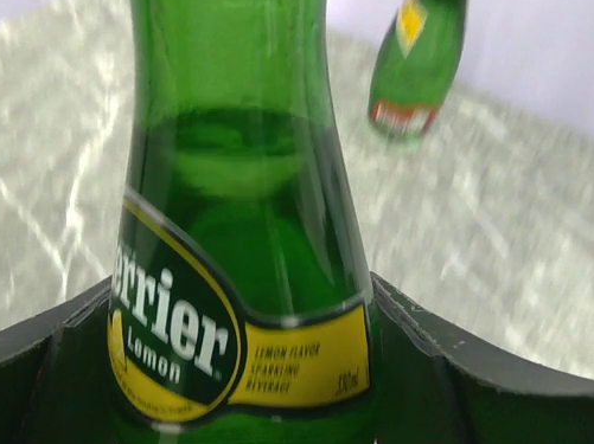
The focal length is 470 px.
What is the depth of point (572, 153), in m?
0.444
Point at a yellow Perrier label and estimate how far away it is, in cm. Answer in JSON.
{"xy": [196, 358], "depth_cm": 7.6}
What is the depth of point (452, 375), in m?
0.073
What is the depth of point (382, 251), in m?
0.360
